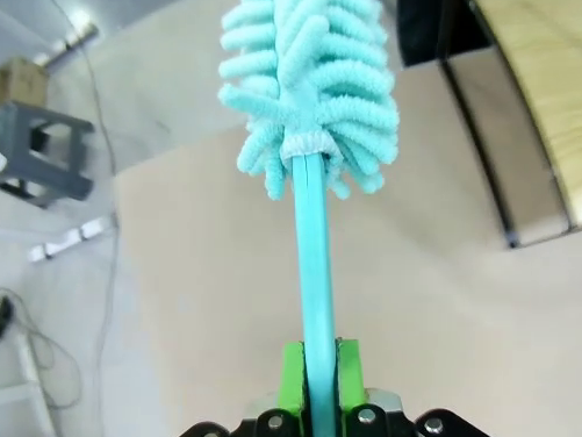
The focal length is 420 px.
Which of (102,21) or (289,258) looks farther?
(102,21)

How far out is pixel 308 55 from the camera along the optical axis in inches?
4.79

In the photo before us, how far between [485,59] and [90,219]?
152.7 cm

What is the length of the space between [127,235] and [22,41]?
84.28 inches

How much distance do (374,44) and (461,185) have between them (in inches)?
11.24

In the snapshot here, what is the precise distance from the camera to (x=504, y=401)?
34.3 centimetres

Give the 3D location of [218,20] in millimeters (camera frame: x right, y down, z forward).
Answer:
(-278, -770, 1502)

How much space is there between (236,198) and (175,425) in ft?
0.862

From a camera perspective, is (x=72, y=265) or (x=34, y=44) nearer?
(x=72, y=265)

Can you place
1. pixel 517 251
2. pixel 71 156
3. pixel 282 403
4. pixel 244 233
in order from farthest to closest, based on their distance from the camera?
pixel 71 156
pixel 244 233
pixel 517 251
pixel 282 403

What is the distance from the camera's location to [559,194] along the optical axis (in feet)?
0.720

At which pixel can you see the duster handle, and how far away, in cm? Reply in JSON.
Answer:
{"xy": [315, 273], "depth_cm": 12.7}

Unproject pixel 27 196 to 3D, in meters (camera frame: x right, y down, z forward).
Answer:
(-1.099, -0.105, 1.526)

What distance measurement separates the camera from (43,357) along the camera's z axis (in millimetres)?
1522

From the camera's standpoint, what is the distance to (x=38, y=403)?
1456 millimetres

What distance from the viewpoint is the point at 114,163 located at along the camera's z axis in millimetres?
1545

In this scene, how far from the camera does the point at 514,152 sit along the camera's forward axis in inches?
14.69

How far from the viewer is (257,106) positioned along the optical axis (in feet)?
0.408
